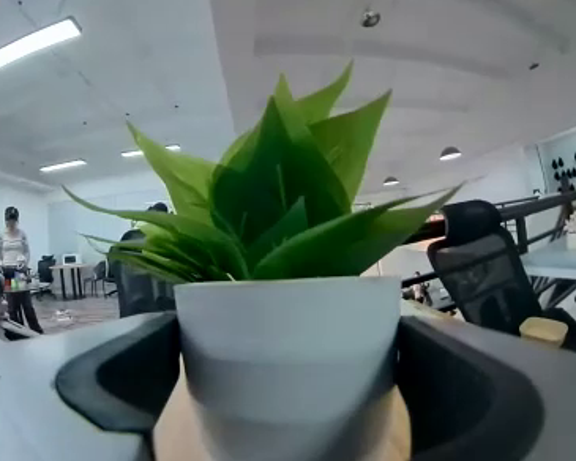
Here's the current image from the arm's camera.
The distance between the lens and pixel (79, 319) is 9.6 feet.
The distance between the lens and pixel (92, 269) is 15.3 feet.
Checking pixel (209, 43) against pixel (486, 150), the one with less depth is pixel (209, 43).
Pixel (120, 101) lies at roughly 11.2 feet from the camera.
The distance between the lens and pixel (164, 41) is 7.7 feet.
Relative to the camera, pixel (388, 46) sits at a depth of 9.4 feet.
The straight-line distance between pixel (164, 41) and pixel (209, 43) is 2.0 feet.
